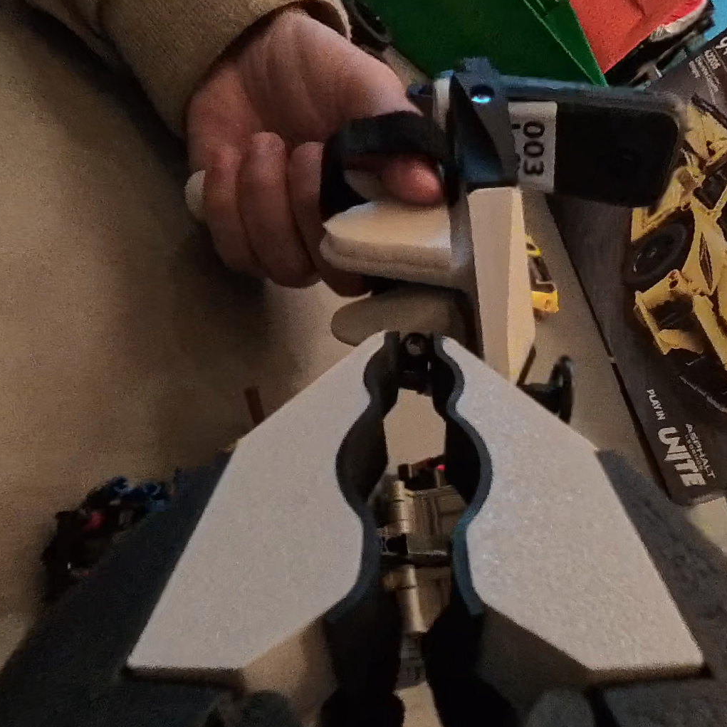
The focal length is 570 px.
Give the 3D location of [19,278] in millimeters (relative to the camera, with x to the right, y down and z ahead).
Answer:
(-110, -26, 202)

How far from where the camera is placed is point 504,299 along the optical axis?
5.73 inches

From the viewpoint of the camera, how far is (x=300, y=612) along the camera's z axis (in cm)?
6.9

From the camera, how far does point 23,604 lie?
0.515 feet

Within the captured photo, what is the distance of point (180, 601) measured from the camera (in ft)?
0.236

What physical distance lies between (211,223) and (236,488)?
159mm

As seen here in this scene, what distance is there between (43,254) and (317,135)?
0.106 metres

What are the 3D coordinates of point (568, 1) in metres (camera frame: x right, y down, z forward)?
(0.238, -0.409, 0.662)

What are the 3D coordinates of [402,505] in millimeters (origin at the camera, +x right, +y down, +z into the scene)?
(12, 42, 166)

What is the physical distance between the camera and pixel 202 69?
0.241 meters

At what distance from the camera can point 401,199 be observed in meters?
0.182

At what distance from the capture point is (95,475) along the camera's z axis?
184mm

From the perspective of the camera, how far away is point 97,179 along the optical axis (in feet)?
0.792

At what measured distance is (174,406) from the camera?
21.3cm
